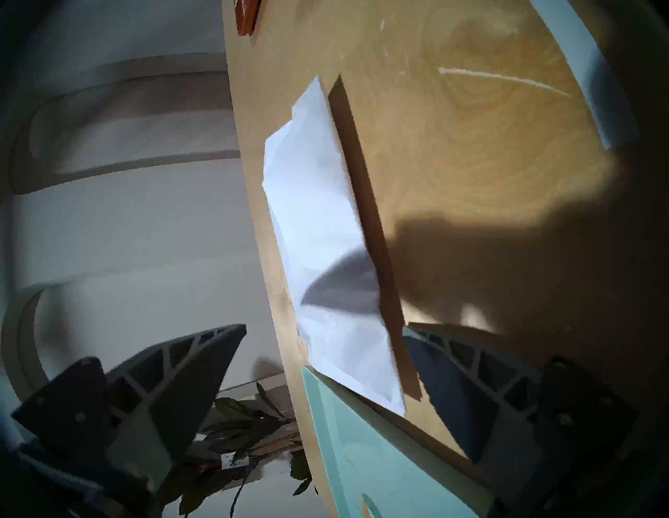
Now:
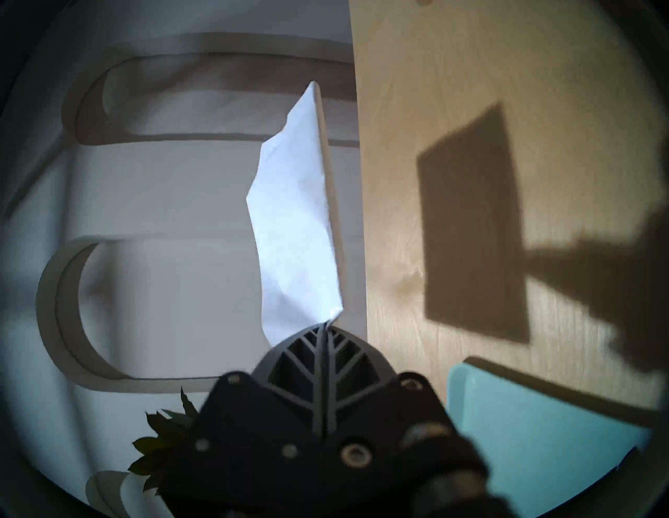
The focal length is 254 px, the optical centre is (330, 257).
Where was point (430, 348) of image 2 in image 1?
[303, 352]
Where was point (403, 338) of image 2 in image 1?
[291, 344]
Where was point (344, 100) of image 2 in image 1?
hidden
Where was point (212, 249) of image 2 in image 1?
[151, 278]
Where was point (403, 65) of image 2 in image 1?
[251, 104]
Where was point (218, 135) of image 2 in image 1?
[141, 161]
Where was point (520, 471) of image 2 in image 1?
[358, 456]
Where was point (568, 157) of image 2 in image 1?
hidden
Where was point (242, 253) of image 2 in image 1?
[182, 277]
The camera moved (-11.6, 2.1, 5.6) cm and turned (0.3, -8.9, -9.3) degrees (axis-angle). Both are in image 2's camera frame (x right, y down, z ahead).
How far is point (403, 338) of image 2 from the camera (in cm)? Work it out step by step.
Match in image 1: (291, 344)
Lens distortion: small
Without the rotation = (291, 344) rotated by (-0.3, 8.9, 9.3) degrees = (317, 340)
Shift in x = 317 - 403 = -86 px
Pixels from centre = 317 - 330 = -13 px
Depth = (focal length * move right - pixels from centre * move ahead) / shift = (254 * (-11.6) - (-13) * 5.6) / (-86) = (-2946.4 - (-72.8)) / (-86) = -2873.6 / (-86) = 33.4 cm
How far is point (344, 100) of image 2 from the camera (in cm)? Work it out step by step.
Match in image 1: hidden, so can't triangulate
Estimated depth ~ 172.3 cm
